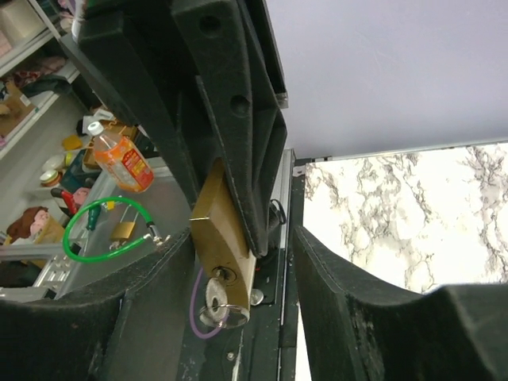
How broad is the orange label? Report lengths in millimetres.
84 millimeters

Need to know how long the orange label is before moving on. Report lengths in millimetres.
136 millimeters

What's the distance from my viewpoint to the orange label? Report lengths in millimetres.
737 millimeters

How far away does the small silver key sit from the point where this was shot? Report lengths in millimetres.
147 millimeters

